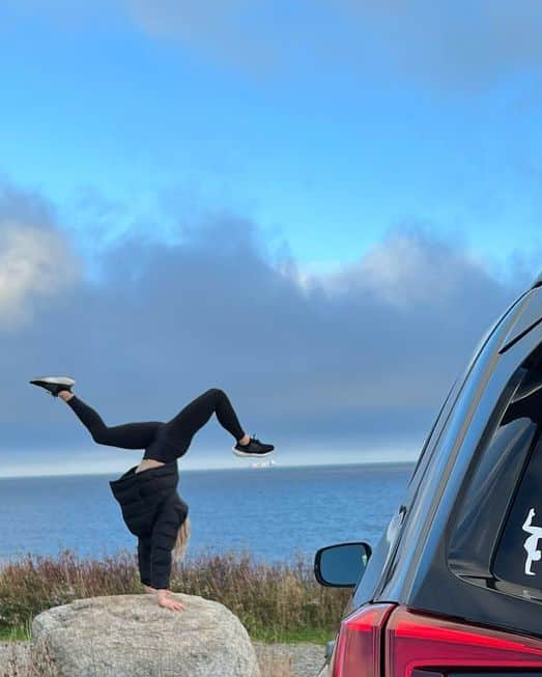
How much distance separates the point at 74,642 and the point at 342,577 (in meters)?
4.05

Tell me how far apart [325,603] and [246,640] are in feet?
23.9

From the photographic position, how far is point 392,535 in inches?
81.5

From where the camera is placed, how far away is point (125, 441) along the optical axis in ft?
30.9

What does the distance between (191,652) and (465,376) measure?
17.9 feet

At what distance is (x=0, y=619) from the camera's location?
14349mm

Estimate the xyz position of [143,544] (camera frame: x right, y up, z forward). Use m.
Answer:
(-1.12, -1.81, 9.18)

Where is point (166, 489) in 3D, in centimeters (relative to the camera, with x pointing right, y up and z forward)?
(-90, -131, 904)

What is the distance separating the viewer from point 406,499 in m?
2.25

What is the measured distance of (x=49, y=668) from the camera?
6.91m

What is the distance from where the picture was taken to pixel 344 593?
1466 cm

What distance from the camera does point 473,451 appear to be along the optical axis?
163 centimetres

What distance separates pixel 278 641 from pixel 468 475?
11.7 meters

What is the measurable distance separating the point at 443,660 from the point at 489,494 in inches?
11.1

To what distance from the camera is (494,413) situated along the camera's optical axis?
5.42 feet

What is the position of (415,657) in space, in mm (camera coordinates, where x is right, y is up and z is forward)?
(198, -440, 1403)

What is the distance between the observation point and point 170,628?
723 centimetres
